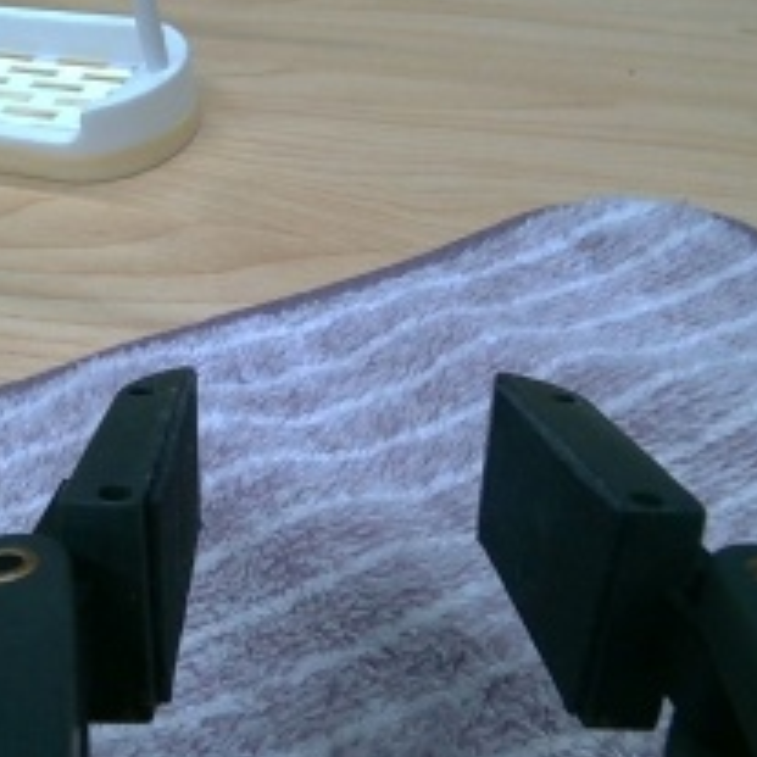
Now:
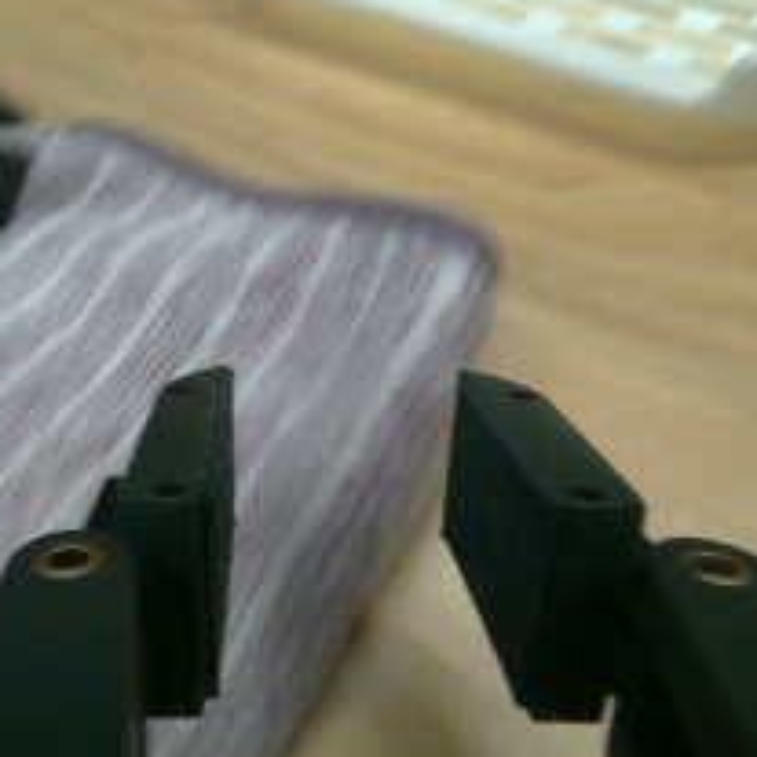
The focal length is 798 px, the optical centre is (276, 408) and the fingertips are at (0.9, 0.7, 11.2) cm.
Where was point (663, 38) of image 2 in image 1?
[67, 105]
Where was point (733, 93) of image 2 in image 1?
[86, 131]
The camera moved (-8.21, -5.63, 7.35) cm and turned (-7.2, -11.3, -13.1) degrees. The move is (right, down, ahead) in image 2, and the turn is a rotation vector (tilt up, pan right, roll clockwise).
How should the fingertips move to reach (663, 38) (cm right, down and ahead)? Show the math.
Same point in image 1: (67, 105)
Lens distortion: small
With the camera's turn undone = (67, 105) rotated by (7.2, 11.3, 13.1) degrees = (308, -30)
Shift in x = 308 - 663 = -355 px
Pixels from centre = 308 - 276 = 32 px
Depth = (focal length * move right - pixels from centre * move ahead) / shift = (798 * (-8.21) - 32 * 7.35) / (-355) = (-6551.58 - 235.2) / (-355) = -6786.78 / (-355) = 19.1 cm
Right of the camera: about 9.4 cm
Down from the camera: about -9.0 cm
From the fingertips = (right, down, depth) - fingertips = (9.4, -9.0, 19.1) - (0.9, 0.7, 11.2) = (8.5, -9.7, 7.9) cm
Would the fingertips close on that exact spot? no
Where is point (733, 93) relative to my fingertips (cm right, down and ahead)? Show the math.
Same point in image 1: (86, 131)
Lens distortion: small
With the camera's turn undone = (86, 131) rotated by (7.2, 11.3, 13.1) degrees = (321, 0)
Shift in x = 321 - 733 = -412 px
Pixels from centre = 321 - 276 = 45 px
Depth = (focal length * move right - pixels from centre * move ahead) / shift = (798 * (-8.21) - 45 * 7.35) / (-412) = (-6551.58 - 330.75) / (-412) = -6882.33 / (-412) = 16.7 cm
Right of the camera: about 9.7 cm
Down from the camera: about -6.7 cm
From the fingertips = (right, down, depth) - fingertips = (9.7, -6.7, 16.7) - (0.9, 0.7, 11.2) = (8.8, -7.4, 5.5) cm
Would the fingertips close on that exact spot? no
